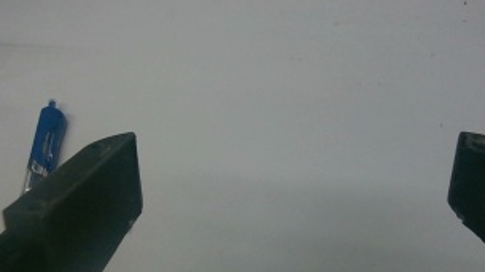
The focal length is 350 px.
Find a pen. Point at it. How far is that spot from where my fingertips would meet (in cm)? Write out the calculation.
Where the fingertips would meet: pixel (289, 145), depth ≈ 11.2 cm
Pen: pixel (46, 143), depth ≈ 21.3 cm
Ahead = object depth - fingertip depth = 21.3 - 11.2 = 10.1 cm
Right of the fingertips ≈ -14.2 cm
Down from the fingertips ≈ 0.5 cm
Total distance = √(ahead² + right² + down²) = √(10.1² + (-14.2)² + 0.5²) = 17.4 cm
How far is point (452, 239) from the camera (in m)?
0.15
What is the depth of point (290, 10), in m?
0.28
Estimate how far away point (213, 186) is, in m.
0.19
